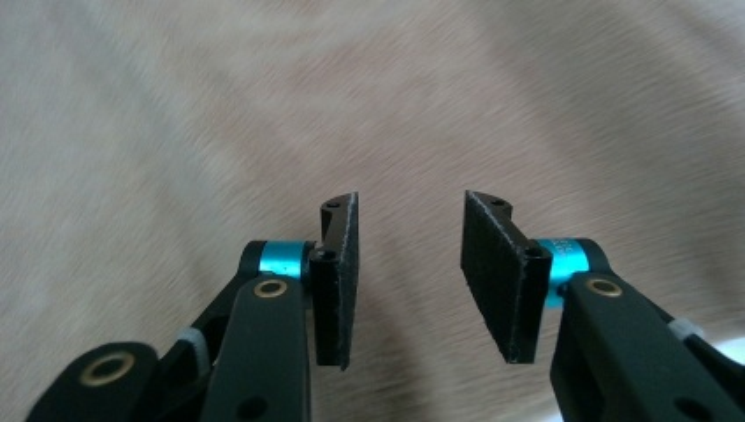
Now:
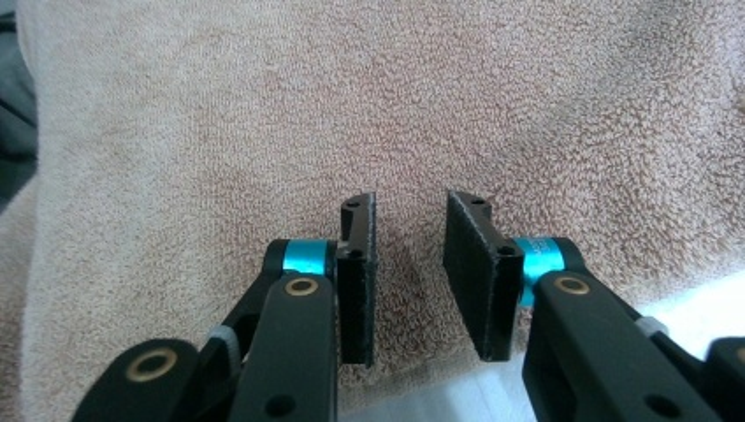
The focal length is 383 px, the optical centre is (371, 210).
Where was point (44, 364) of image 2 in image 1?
out of view
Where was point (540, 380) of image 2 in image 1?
on the gripper
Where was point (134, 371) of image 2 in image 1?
on the gripper
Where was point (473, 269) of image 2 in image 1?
on the gripper
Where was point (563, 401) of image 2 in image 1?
on the gripper
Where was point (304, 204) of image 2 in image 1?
[157, 294]
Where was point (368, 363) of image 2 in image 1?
on the gripper
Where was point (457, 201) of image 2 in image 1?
on the gripper
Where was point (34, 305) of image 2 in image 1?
out of view
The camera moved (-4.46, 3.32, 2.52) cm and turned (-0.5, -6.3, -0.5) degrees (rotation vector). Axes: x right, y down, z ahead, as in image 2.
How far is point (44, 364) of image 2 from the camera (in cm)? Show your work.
In image 1: out of view, so can't triangulate
Estimated depth ≈ 11.3 cm
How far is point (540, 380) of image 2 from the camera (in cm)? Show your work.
In image 1: it moves with the camera, so can't triangulate
Estimated depth ≈ 7.0 cm
